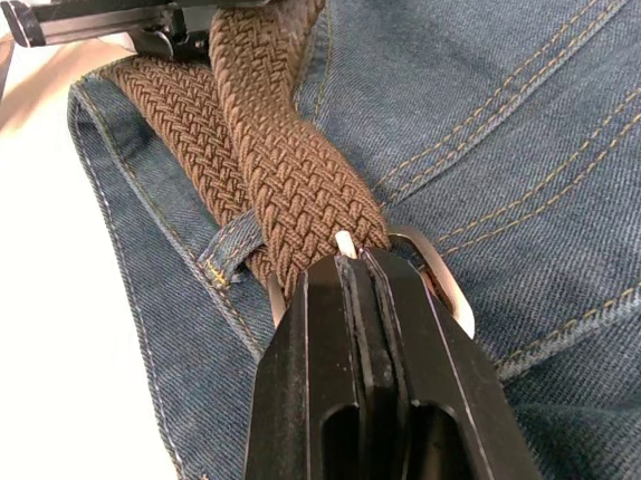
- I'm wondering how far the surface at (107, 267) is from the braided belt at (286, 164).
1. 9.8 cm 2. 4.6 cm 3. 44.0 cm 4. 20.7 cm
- 1.
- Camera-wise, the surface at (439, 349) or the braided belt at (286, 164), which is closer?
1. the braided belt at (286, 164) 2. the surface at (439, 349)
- 2.
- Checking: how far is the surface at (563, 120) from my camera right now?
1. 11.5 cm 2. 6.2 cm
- 1.
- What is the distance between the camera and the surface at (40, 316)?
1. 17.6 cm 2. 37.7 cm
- 1.
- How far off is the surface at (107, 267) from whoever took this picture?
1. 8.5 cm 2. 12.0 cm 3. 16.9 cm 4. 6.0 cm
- 3.
